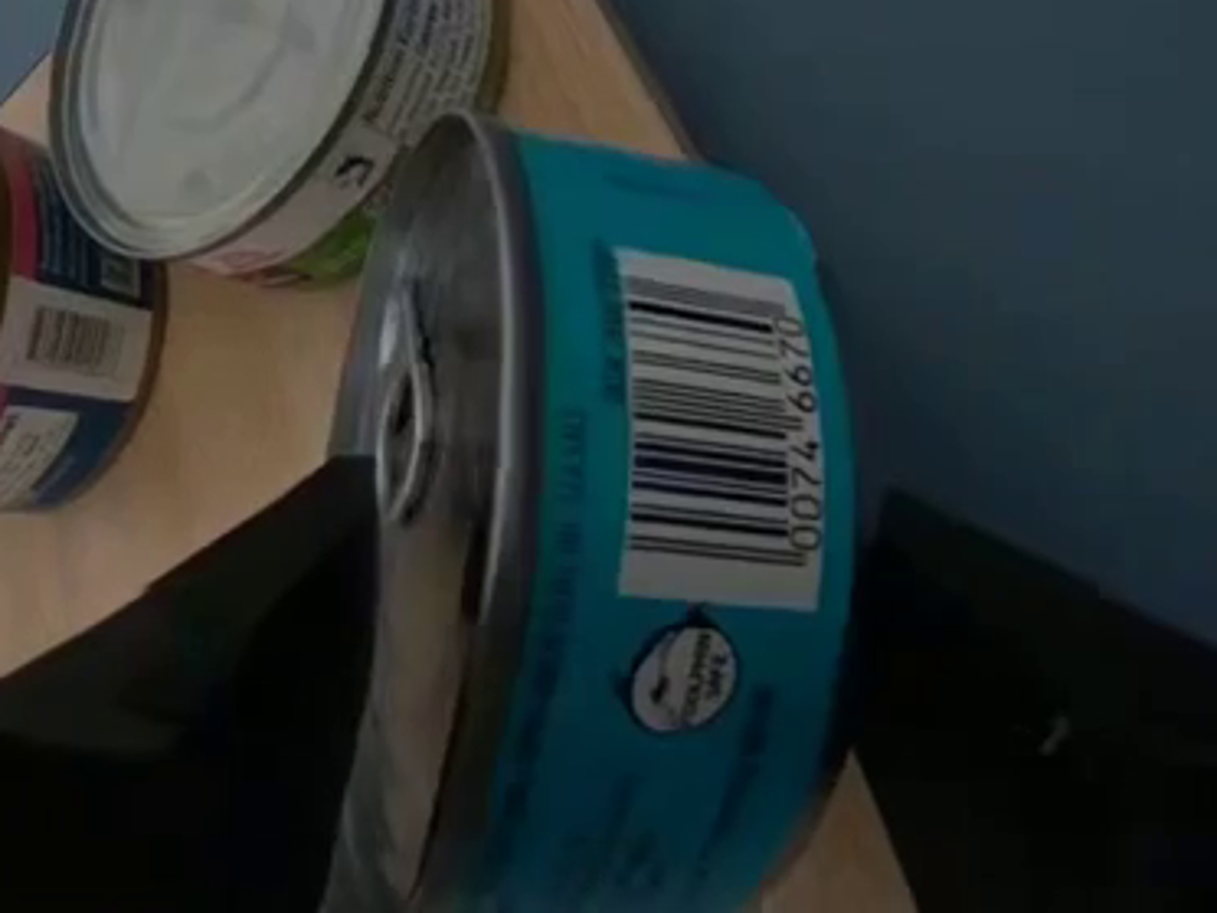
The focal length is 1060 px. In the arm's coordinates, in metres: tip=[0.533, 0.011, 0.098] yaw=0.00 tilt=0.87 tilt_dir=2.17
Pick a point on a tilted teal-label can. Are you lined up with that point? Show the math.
Tilted teal-label can: pixel (593, 551)
Going straight down, the gripper lands at: (603, 520)
Offset right in the image ≈ 0.015 m
Offset up in the image ≈ -0.007 m
Image right, in the arm's axes = (cos(yaw), sin(yaw)) = (cos(0.00), sin(0.00)) = (1.000, 0.000)
Image up, in the arm's axes = (-sin(yaw), cos(yaw)) = (0.000, 1.000)
Move = offset right × image right + offset up × image up = 0.015 × (1.000, 0.000) + (-0.007) × (0.000, 1.000) = (0.015, -0.007) m
Goal = tip + move = (0.533, 0.011) + (0.015, -0.007) = (0.548, 0.004) m
Distance to move = √(0.015² + (-0.007)²) = 0.017 m
Lined up (within 0.02 m)? 0.017 < 0.02, so yes
